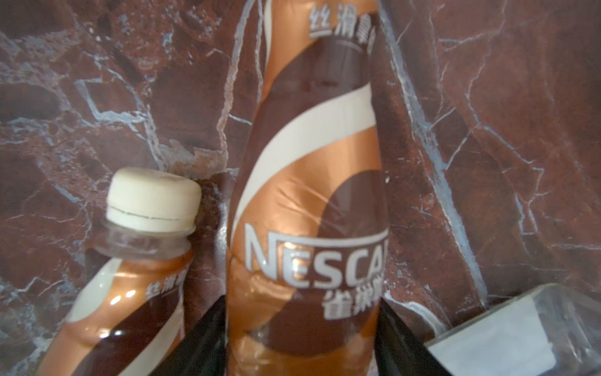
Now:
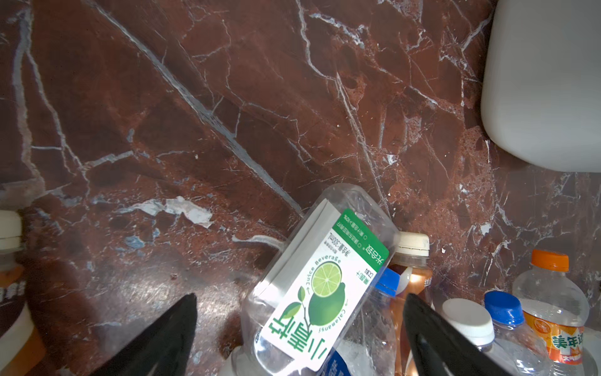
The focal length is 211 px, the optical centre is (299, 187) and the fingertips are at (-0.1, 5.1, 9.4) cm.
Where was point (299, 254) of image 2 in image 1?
out of view
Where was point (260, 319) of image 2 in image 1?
out of view
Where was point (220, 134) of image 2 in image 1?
[429, 159]
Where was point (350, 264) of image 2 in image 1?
out of view
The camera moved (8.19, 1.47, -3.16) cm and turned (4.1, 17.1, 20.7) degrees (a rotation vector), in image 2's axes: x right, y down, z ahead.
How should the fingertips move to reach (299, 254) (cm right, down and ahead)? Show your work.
Same point in image 1: out of view, so can't triangulate
Estimated depth ≈ 13.9 cm
Right of the camera ≈ 0.0 cm
Down from the camera ≈ 4.2 cm
From the fingertips = (right, down, depth) − fingertips = (0.0, 4.2, 13.9) − (-0.1, 5.1, 9.4) = (0.1, -0.9, 4.5) cm
Between the fingers? no
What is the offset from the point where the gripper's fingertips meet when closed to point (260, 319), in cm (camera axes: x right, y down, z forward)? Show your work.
Same point in image 1: out of view, so can't triangulate
Estimated depth ≈ 13.0 cm
Right of the camera ≈ -2.4 cm
Down from the camera ≈ 7.6 cm
From the fingertips = (right, down, depth) − fingertips = (-2.4, 7.6, 13.0) − (-0.1, 5.1, 9.4) = (-2.3, 2.5, 3.6) cm
Between the fingers? no
